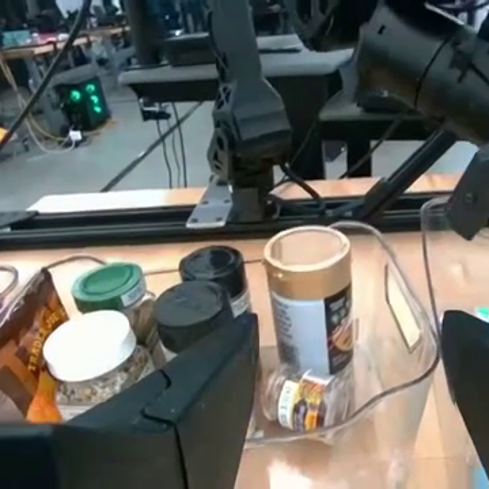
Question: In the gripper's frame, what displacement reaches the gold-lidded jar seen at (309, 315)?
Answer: 0.9 cm left, 8.3 cm down, 15.8 cm forward

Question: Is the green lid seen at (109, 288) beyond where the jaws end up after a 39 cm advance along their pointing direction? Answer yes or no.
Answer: no

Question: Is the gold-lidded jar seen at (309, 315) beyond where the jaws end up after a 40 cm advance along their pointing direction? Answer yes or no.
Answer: no

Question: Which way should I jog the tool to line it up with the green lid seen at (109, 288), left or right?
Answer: left

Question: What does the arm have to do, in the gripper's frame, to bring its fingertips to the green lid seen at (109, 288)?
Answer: 13.5 cm left, 6.3 cm down, 15.4 cm forward

